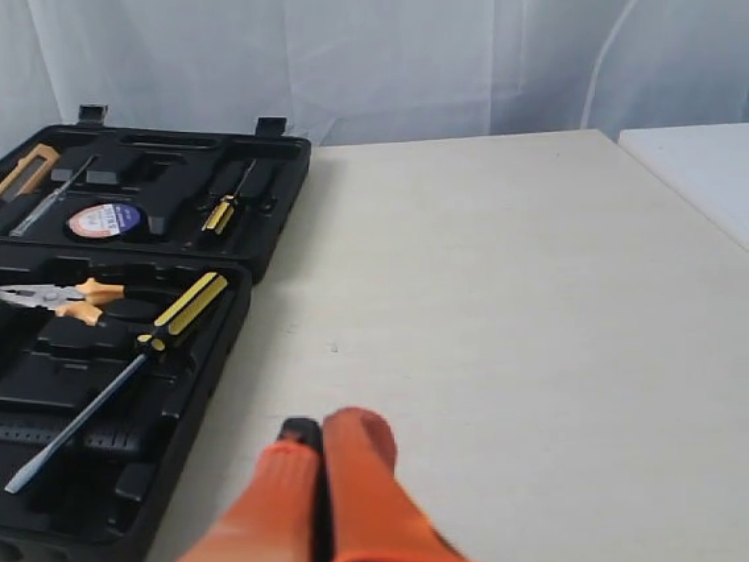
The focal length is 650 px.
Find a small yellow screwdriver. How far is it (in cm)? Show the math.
Location: (152, 343)
Edges: (7, 491), (222, 277)
Size in pixels = sqrt((222 - 7)^2 + (491 - 277)^2) = 303 px
Actual size ≈ 17.8 cm
Depth = focal length * actual size / size in pixels = 650 * 17.8 / 303 = 38.2 cm
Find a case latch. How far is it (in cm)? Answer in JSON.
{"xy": [91, 112], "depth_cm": 73.7}
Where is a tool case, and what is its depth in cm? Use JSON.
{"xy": [0, 375], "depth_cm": 38.8}
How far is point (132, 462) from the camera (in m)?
0.320
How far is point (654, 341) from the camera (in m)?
0.424
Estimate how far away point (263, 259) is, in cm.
48.4
